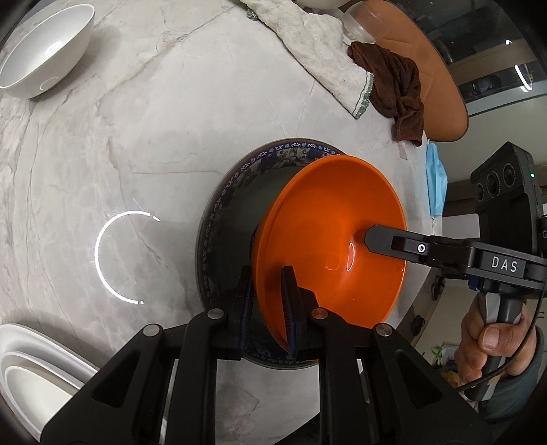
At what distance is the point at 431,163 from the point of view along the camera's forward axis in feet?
1.024

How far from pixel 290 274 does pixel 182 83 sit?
0.172 m

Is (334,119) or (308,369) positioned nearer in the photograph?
(308,369)

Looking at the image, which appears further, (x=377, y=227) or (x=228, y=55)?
(x=228, y=55)

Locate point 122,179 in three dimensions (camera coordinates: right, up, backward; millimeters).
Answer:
(-102, 30, -122)

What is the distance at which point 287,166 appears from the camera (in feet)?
0.437

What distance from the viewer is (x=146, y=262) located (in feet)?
0.414

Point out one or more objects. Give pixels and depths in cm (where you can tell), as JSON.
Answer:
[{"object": "blue-patterned plate", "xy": [236, 191]}, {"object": "orange bowl", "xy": [328, 232], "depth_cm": 14.1}, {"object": "marble table", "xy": [154, 137], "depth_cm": 13.3}]

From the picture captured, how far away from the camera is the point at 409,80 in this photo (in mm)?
224

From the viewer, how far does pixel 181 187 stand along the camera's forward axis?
0.140 m

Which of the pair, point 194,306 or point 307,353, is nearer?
point 307,353

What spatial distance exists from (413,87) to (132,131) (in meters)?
0.386

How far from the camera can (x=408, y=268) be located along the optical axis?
0.268 meters

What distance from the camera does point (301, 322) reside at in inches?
2.92

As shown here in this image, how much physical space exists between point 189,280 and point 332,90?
0.808 feet

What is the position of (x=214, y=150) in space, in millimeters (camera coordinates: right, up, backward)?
(-40, 55, -153)

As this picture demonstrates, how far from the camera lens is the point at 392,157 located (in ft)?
0.846

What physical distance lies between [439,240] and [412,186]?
23.2cm
